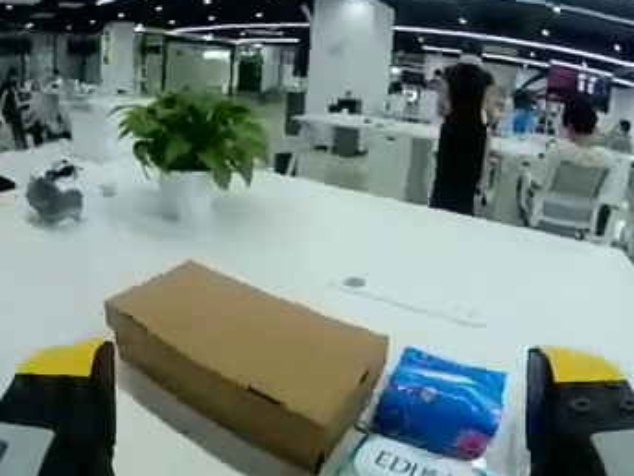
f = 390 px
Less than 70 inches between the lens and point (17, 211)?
yes

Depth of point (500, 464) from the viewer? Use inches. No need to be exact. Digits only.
13

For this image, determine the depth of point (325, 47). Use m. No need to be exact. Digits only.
5.28

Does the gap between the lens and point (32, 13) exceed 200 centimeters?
yes

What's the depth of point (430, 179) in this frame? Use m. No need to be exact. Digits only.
3.57

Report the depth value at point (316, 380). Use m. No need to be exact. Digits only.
0.35

